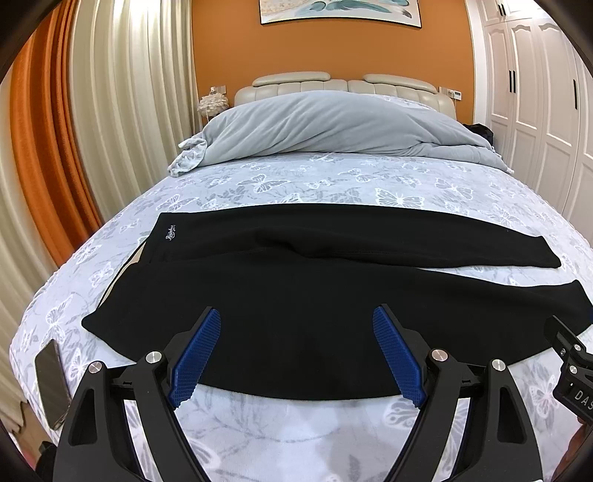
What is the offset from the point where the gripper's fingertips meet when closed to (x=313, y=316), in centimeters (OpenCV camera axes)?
(1.8, 4.1, 12.4)

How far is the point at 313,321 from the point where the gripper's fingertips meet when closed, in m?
0.13

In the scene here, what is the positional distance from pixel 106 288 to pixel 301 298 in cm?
35.8

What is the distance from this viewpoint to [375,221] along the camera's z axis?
1.283 feet

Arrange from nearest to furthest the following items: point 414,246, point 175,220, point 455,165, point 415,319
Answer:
point 415,319
point 414,246
point 175,220
point 455,165

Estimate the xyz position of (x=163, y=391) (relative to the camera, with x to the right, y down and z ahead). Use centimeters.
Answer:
(-4.6, 4.8, 5.7)

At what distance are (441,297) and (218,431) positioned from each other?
0.30 metres

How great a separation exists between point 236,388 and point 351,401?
11.2 centimetres

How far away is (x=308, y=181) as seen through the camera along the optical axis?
633 mm

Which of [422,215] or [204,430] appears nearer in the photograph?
[204,430]

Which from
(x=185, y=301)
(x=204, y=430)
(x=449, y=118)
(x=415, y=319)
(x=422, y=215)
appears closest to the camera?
(x=204, y=430)

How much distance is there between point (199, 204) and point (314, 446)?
0.57 meters

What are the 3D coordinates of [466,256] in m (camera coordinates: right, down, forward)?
(0.281, 0.012, 0.310)

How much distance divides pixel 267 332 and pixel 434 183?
65.8cm

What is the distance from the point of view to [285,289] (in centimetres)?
28.8

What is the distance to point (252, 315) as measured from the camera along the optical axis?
25.9 cm

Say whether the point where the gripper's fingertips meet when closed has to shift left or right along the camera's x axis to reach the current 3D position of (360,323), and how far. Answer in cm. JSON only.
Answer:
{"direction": "right", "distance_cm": 7.0}

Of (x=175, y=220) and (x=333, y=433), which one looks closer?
(x=333, y=433)

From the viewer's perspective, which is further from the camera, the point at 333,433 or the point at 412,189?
the point at 412,189

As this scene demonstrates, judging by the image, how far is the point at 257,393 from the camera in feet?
0.62

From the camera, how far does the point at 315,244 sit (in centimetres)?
32.7

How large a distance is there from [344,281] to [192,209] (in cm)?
43.4

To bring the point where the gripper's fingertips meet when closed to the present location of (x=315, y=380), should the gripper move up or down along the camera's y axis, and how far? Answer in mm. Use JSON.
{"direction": "down", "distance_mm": 91}

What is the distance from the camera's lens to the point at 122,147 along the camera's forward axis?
106.6 cm

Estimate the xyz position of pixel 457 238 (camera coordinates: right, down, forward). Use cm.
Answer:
(29.2, -2.0, 34.7)

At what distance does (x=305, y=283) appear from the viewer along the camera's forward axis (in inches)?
11.50

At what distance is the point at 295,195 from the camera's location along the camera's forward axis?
1.827 feet
